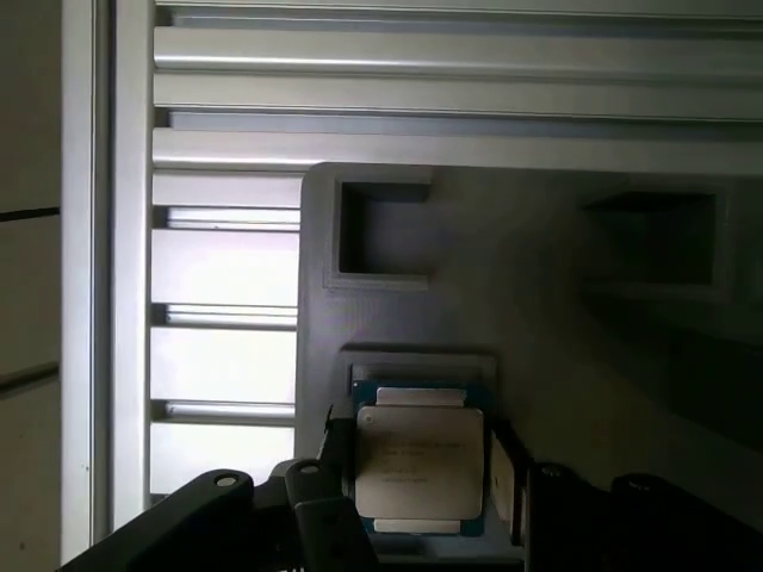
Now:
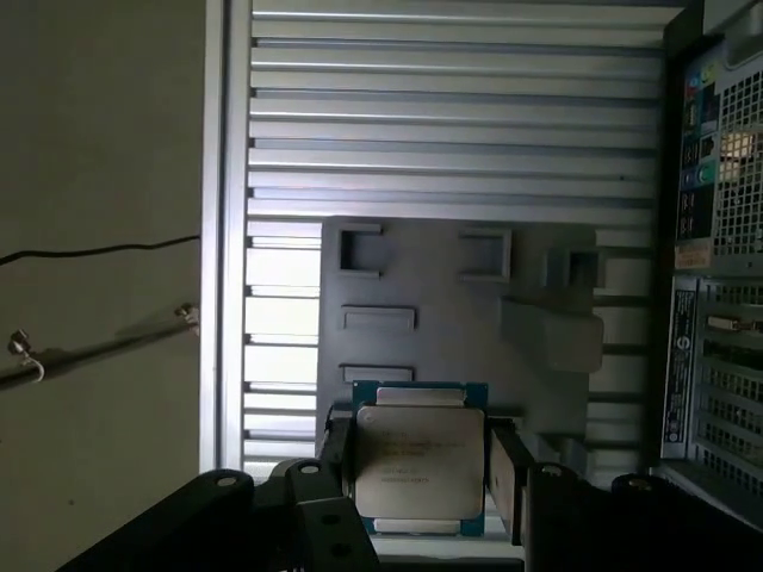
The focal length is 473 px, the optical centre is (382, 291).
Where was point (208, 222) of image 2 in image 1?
[75, 185]
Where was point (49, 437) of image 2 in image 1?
out of view
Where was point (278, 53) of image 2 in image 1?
out of view
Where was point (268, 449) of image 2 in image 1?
out of view
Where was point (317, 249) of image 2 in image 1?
[293, 232]
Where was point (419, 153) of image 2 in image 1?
[495, 33]
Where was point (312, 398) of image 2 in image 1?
hidden
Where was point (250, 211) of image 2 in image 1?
[159, 158]
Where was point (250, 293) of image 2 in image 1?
[163, 322]
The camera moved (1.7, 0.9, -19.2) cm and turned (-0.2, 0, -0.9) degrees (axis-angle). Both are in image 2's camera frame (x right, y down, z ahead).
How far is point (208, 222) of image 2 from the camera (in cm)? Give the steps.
Same point in image 1: (75, 185)
Lens distortion: small
Without the rotation = (75, 185) rotated by (0.2, 0, 0.9) degrees = (76, 178)
Parallax in x = 76 − 208 = -132 px
Pixels from centre = 76 − 382 = -306 px
Depth = (focal length × move right − pixels from centre × move ahead) / parallax = (473 × 1.7 − (-306) × (-19.2)) / (-132) = (804.1 − 5875.2) / (-132) = -5071.1 / (-132) = 38.4 cm
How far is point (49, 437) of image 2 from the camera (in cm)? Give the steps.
Same point in image 1: out of view, so can't triangulate
Estimated depth ≈ 124.8 cm
